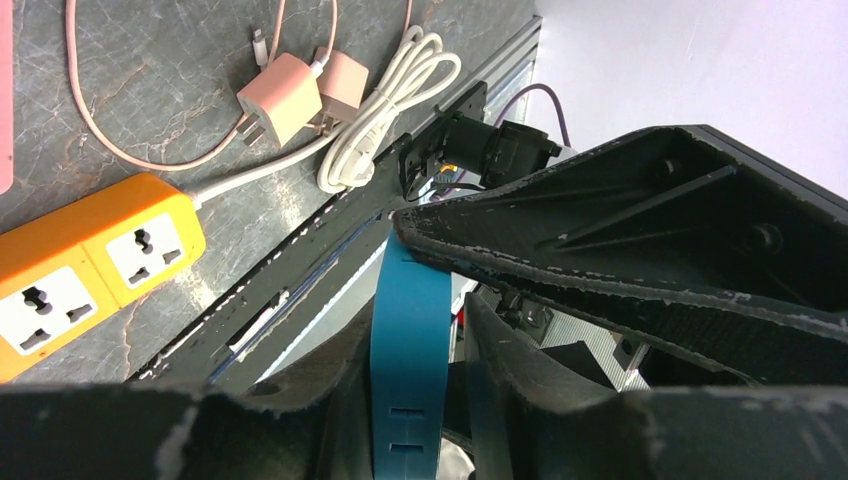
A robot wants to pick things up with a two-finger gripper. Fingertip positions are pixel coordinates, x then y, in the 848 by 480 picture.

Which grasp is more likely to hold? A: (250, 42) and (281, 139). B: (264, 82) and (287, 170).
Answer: A

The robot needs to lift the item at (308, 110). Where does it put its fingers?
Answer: [[242, 30], [297, 136]]

